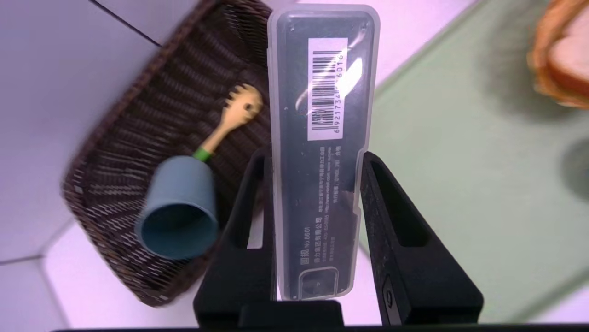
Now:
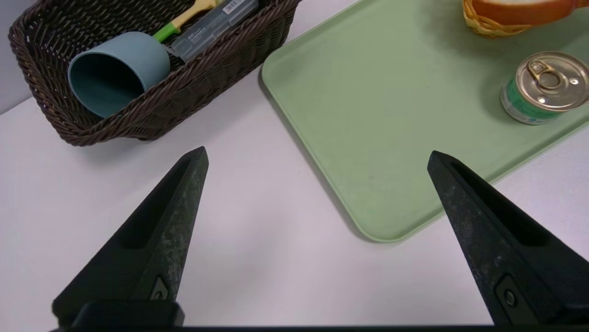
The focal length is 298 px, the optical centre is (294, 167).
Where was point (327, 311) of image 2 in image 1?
out of view
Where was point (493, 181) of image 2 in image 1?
[583, 276]
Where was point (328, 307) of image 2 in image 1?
out of view
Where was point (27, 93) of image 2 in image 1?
hidden
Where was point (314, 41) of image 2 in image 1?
hidden
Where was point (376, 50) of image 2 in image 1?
[429, 123]
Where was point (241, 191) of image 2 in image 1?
hidden
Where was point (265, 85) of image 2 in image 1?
hidden
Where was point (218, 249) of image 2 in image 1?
out of view
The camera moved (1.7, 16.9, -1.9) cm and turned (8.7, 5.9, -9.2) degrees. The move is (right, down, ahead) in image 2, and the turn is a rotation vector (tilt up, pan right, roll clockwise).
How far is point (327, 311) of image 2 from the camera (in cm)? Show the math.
In image 1: out of view, so can't triangulate
Depth by eye: about 29.2 cm
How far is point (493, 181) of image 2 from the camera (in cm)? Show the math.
In image 1: (583, 276)
Lens distortion: small
With the camera's turn undone = (583, 276) rotated by (-8.7, -5.9, 9.2) degrees = (524, 361)
Shift in y = 361 - 181 = 180 px
Pixels from centre = 361 - 167 = 194 px
Depth = (focal length * move down - pixels from centre * move ahead) / shift = (298 * 16.9 - 194 * (-1.9)) / 180 = (5036.2 - (-368.6)) / 180 = 5404.8 / 180 = 30.0 cm
